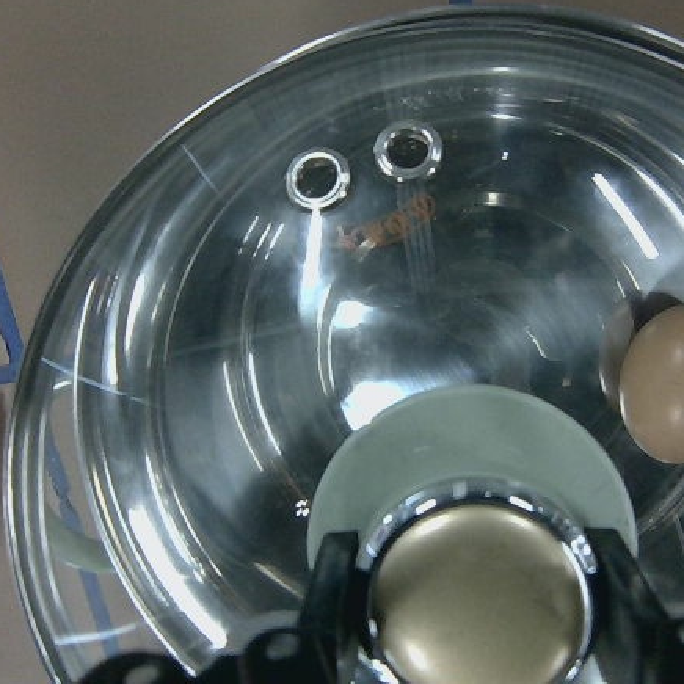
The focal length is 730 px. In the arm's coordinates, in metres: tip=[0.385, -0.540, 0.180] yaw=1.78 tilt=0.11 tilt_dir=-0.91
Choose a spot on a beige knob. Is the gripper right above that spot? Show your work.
Beige knob: at (474, 590)
Spot straight below the gripper: (467, 570)
Error right in the image ≈ 0.002 m
Error up in the image ≈ 0.011 m (measured parallel to the ground, though from here the point appears below the landing spot)
Image right, in the arm's axes = (cos(yaw), sin(yaw)) = (cos(1.78), sin(1.78)) = (-0.208, 0.978)
Image up, in the arm's axes = (-sin(yaw), cos(yaw)) = (-0.978, -0.208)
Move = error right * image right + error up * image up = 0.002 * (-0.208, 0.978) + 0.011 * (-0.978, -0.208) = (-0.011, 0.000) m
Target = tip + move = (0.385, -0.540) + (-0.011, 0.000) = (0.374, -0.540) m
Distance to move = sqrt((-0.011)^2 + 0.000^2) = 0.011 m
Lined up (within 0.02 m)? 0.011 < 0.02, so yes
